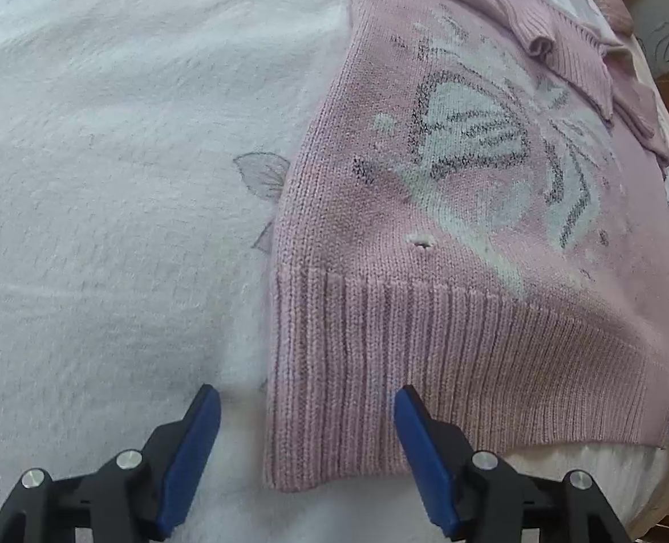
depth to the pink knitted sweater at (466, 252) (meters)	0.152
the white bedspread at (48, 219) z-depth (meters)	0.100
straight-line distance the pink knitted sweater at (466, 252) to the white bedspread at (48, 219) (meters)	0.177
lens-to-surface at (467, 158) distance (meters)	0.173
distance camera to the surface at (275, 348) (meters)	0.119
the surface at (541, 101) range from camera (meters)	0.217
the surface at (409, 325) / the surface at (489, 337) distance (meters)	0.043
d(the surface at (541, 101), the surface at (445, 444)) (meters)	0.264
